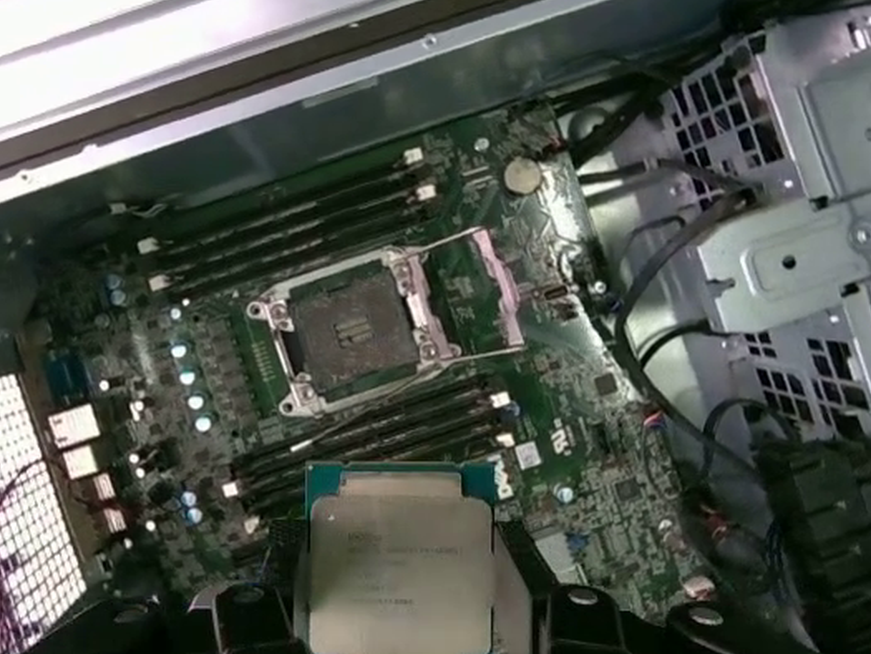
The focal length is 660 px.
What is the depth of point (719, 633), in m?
0.10
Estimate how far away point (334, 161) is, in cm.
36.0
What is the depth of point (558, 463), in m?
0.36
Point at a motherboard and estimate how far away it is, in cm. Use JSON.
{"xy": [385, 304], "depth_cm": 35.6}
